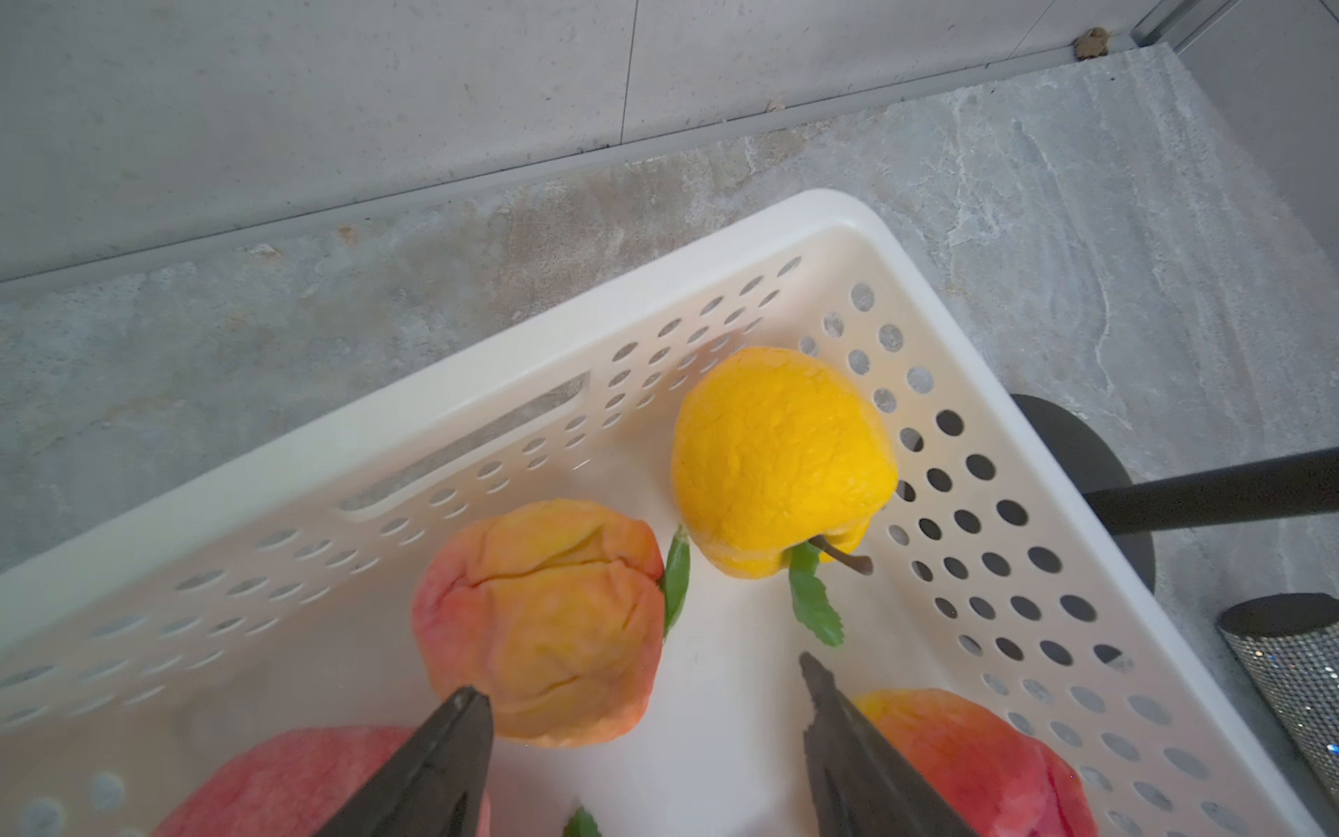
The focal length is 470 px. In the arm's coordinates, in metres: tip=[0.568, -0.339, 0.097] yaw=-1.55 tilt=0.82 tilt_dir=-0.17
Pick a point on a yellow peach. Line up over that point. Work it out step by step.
Yellow peach: pixel (783, 457)
Spot straight below the gripper: (645, 690)
Gap right in the image: about 0.033 m
Gap up in the image: about 0.050 m
Image right, in the arm's axes = (cos(yaw), sin(yaw)) = (cos(-1.55), sin(-1.55)) = (0.021, -1.000)
Image up, in the arm's axes = (-sin(yaw), cos(yaw)) = (1.000, 0.021)
Move = gap right * image right + gap up * image up = 0.033 * (0.021, -1.000) + 0.050 * (1.000, 0.021) = (0.051, -0.032) m
Goal = tip + move = (0.568, -0.339) + (0.051, -0.032) = (0.619, -0.371) m
Length of the move = sqrt(0.051^2 + (-0.032)^2) = 0.060 m
Lined up already (within 0.02 m)? 0.060 >= 0.02, so no
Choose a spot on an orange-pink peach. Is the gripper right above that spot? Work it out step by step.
Orange-pink peach: pixel (542, 616)
Spot straight below the gripper: (645, 690)
Gap right in the image: about -0.024 m
Gap up in the image: about 0.015 m
Image right, in the arm's axes = (cos(yaw), sin(yaw)) = (cos(-1.55), sin(-1.55)) = (0.021, -1.000)
Image up, in the arm's axes = (-sin(yaw), cos(yaw)) = (1.000, 0.021)
Move = gap right * image right + gap up * image up = -0.024 * (0.021, -1.000) + 0.015 * (1.000, 0.021) = (0.014, 0.024) m
Goal = tip + move = (0.568, -0.339) + (0.014, 0.024) = (0.582, -0.315) m
Length of the move = sqrt(0.014^2 + 0.024^2) = 0.028 m
Lined up (within 0.02 m)? 0.028 >= 0.02, so no
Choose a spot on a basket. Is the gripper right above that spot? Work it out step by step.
Basket: pixel (834, 210)
Spot straight below the gripper: (645, 690)
Gap right in the image: about 0.044 m
Gap up in the image: about 0.108 m
Image right, in the arm's axes = (cos(yaw), sin(yaw)) = (cos(-1.55), sin(-1.55)) = (0.021, -1.000)
Image up, in the arm's axes = (-sin(yaw), cos(yaw)) = (1.000, 0.021)
Move = gap right * image right + gap up * image up = 0.044 * (0.021, -1.000) + 0.108 * (1.000, 0.021) = (0.109, -0.042) m
Goal = tip + move = (0.568, -0.339) + (0.109, -0.042) = (0.677, -0.381) m
Length of the move = sqrt(0.109^2 + (-0.042)^2) = 0.117 m
Lined up (within 0.02 m)? 0.117 >= 0.02, so no
